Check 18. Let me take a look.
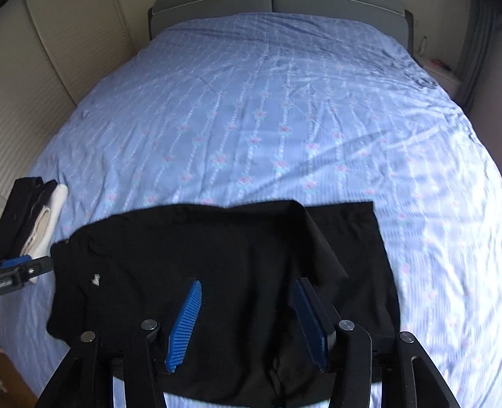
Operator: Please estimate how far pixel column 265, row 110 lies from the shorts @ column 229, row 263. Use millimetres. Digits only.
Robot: 334
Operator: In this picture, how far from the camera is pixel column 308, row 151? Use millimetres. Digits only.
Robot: 375
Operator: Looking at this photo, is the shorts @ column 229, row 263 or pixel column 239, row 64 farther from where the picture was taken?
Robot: pixel column 239, row 64
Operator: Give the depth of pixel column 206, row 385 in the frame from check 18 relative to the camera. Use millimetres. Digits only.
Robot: 188
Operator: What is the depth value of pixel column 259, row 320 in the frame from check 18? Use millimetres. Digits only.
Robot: 232
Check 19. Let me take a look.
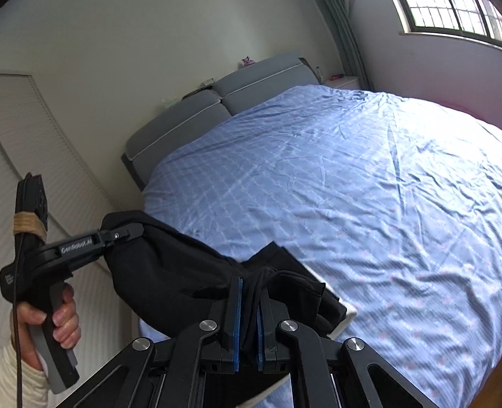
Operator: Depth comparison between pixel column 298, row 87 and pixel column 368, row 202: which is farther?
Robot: pixel column 298, row 87
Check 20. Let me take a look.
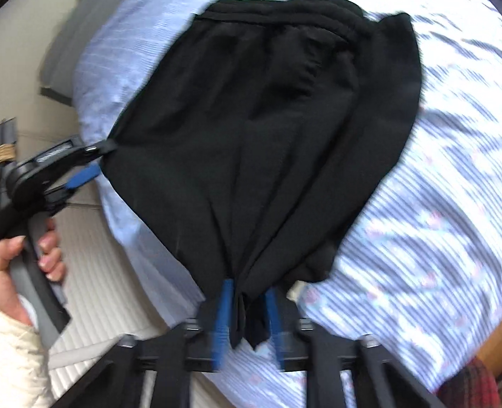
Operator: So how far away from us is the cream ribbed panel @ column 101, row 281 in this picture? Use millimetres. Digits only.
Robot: 817
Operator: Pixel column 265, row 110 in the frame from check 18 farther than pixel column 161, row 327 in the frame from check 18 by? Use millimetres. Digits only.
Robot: 376
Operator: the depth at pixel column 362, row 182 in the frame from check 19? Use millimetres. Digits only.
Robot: 616
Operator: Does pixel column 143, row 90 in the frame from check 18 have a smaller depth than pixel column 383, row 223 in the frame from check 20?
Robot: No
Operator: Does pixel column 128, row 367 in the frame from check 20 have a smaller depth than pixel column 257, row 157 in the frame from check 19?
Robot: Yes
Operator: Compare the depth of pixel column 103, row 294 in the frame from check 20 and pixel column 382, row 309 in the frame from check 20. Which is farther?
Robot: pixel column 103, row 294 in the frame from check 20
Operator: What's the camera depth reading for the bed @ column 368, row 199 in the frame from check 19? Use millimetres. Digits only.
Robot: 558
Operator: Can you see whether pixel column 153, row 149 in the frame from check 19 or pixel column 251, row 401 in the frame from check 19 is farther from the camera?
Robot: pixel column 153, row 149 in the frame from check 19
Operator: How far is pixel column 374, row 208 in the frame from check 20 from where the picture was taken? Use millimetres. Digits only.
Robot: 207
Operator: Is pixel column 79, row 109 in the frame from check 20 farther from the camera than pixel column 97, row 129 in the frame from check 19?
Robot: No
